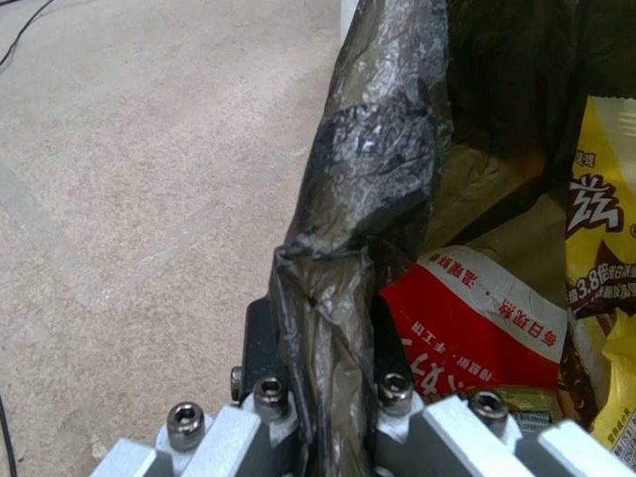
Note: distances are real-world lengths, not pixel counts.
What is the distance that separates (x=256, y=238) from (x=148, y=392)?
0.25 metres

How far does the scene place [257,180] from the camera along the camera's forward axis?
2.579 feet

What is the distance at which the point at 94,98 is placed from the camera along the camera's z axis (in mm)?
979

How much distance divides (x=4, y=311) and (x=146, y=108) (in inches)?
18.39

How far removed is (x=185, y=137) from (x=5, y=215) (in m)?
0.34

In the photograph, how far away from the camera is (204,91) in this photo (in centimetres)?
99.4

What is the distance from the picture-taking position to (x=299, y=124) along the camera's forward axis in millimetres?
897

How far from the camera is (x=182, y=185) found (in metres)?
0.78

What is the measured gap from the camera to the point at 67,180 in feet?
2.59

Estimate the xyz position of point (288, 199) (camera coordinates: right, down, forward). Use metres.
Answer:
(-0.052, -0.050, 0.753)

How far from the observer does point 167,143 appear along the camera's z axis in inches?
34.06

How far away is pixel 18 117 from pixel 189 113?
39.7 centimetres

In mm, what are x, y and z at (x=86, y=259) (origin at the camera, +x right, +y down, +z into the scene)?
(-366, 25, 668)

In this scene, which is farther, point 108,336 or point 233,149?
point 233,149

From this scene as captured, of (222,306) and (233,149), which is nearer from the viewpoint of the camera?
(222,306)

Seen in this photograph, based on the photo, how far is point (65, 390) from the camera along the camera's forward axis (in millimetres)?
528

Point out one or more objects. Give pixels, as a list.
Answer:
- red-and-white wrapper [468, 319]
- folded liner [371, 191]
